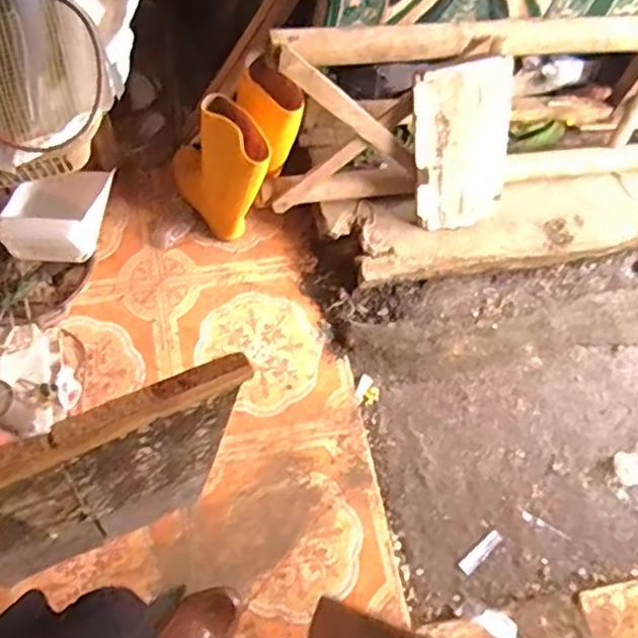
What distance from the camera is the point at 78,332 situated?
4.624 feet

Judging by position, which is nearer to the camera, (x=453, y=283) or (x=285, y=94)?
(x=285, y=94)

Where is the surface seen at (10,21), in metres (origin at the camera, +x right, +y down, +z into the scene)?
(-0.463, -0.446, 0.891)

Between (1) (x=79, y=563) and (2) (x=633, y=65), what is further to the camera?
(2) (x=633, y=65)

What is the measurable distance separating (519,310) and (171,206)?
891 mm

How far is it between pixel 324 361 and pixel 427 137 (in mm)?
543

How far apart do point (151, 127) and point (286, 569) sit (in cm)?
112.3

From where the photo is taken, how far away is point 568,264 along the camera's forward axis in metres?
1.608

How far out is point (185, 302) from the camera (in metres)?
1.487

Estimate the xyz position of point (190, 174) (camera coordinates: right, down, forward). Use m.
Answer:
(-0.309, -0.348, 1.497)

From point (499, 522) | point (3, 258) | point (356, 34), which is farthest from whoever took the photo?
point (499, 522)

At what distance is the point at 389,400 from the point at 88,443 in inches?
41.26

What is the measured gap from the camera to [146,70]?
163.6cm

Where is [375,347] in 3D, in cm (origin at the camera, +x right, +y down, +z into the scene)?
(12.7, 6.4, 149.8)

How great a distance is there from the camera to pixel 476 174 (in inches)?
56.56

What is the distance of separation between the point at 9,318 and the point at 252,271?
56.5cm

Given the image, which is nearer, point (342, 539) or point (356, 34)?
point (356, 34)

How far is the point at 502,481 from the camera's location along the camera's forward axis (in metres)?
1.494

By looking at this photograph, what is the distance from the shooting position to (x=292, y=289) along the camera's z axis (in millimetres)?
1533

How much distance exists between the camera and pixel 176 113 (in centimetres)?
163.0

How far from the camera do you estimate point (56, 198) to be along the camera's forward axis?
4.151 ft

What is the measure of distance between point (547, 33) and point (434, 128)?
28.0 cm

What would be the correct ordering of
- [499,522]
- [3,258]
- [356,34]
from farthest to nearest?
1. [499,522]
2. [3,258]
3. [356,34]
